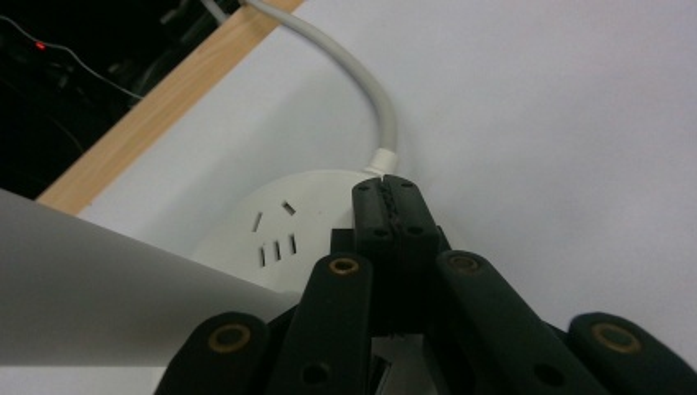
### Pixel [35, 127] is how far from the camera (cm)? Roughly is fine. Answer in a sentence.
Looking through the camera, pixel [35, 127] is about 137 cm away.

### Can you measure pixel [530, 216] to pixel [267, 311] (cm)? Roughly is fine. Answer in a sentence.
The estimated distance from pixel [267, 311] to pixel [530, 216] is 10 cm.

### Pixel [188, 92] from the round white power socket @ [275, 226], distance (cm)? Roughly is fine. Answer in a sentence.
The real-world distance between pixel [188, 92] and the round white power socket @ [275, 226] is approximately 19 cm.

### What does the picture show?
A black robot gripper is above a round white power socket with a thick cord on a white surface with a wooden edge.

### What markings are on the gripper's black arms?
Brass-colored rings

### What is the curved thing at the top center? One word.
Cord

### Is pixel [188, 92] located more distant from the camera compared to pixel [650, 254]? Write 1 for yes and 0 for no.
1

